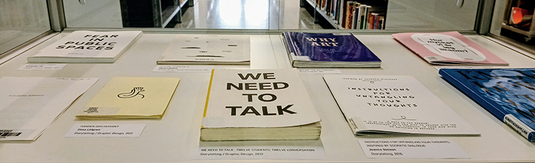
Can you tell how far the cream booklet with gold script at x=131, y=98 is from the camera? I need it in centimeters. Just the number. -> 66.1
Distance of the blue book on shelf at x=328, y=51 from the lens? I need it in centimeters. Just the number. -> 91.1
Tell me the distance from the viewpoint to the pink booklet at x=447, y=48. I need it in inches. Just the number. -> 37.7
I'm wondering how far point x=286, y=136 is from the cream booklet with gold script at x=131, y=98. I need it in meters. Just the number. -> 0.241
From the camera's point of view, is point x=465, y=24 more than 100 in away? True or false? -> false
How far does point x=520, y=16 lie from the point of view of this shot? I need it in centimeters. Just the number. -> 132.7
